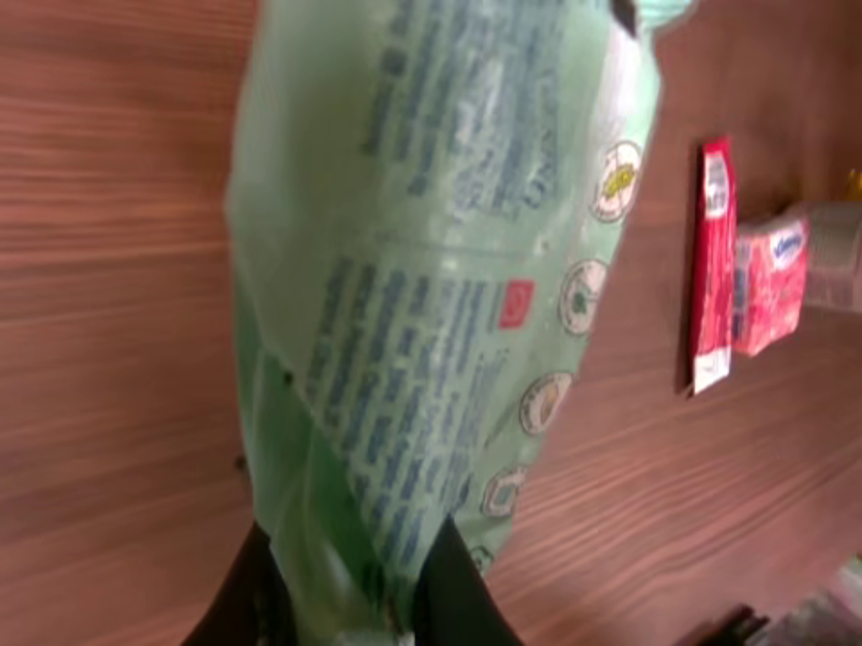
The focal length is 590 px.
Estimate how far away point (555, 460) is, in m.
0.30
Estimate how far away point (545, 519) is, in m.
0.30
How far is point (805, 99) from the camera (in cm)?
35.4
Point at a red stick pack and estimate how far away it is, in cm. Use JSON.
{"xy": [713, 289], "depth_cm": 32.1}
